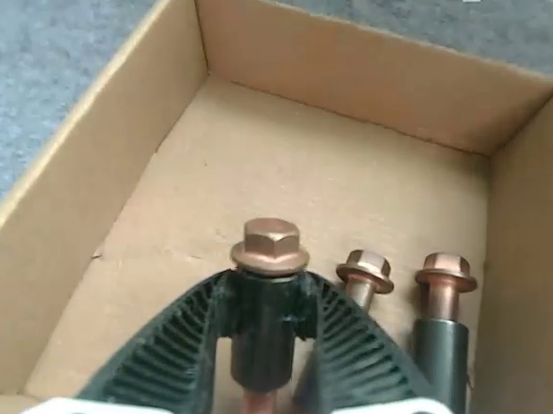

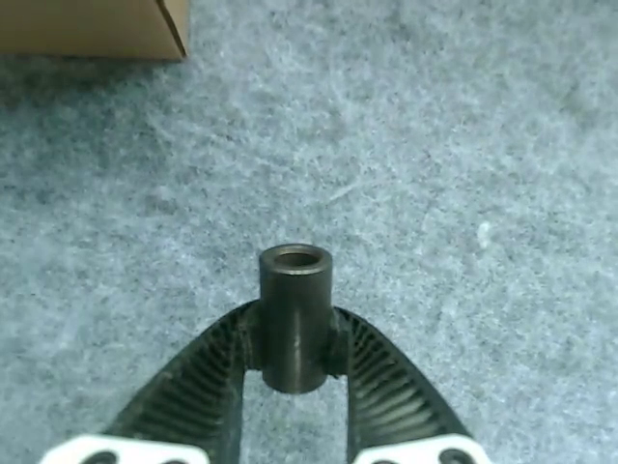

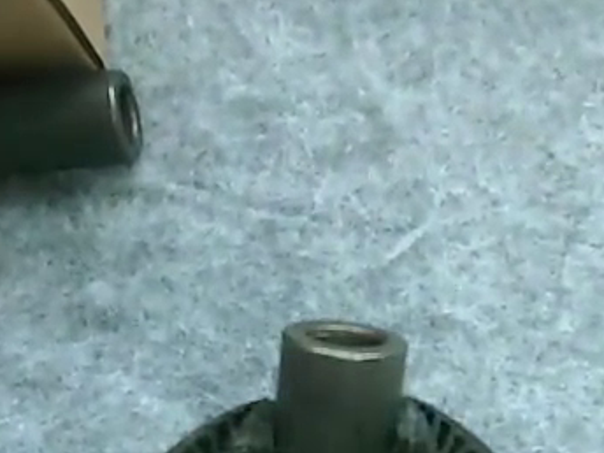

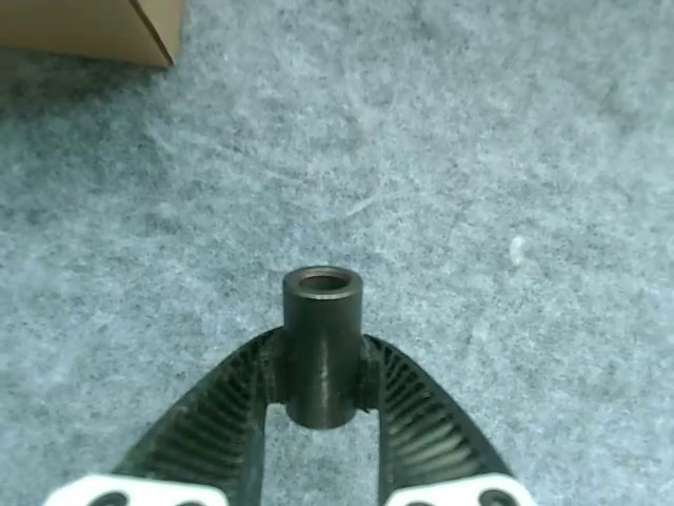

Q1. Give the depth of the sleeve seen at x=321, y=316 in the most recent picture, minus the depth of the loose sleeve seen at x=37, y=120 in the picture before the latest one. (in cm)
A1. -5.1 centimetres

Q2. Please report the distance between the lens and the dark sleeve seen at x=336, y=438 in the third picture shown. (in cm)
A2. 10.9 centimetres

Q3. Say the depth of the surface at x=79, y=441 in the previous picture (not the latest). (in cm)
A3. 15.4 centimetres

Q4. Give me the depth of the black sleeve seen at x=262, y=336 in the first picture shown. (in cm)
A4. 11.0 centimetres

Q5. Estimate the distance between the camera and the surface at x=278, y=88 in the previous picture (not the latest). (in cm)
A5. 16.8 centimetres

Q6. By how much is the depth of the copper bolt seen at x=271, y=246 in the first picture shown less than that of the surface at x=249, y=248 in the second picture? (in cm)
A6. 4.7 centimetres

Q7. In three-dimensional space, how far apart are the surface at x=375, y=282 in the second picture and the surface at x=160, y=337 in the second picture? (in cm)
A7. 7.6 centimetres

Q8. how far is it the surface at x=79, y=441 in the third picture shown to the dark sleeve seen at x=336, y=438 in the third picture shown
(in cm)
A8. 6.6 centimetres

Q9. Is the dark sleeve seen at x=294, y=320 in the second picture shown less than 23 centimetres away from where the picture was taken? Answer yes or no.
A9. yes

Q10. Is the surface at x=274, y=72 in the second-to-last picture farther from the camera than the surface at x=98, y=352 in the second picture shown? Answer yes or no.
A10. yes

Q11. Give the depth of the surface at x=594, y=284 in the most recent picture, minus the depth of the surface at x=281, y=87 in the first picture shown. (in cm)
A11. -3.3 centimetres

